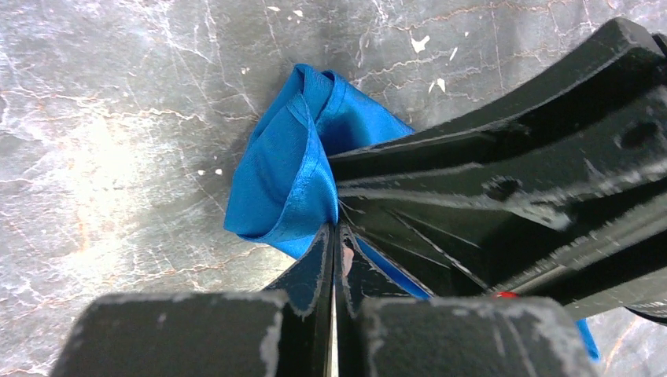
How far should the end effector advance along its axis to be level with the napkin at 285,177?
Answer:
0.9cm
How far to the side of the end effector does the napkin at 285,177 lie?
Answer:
left 1.9cm
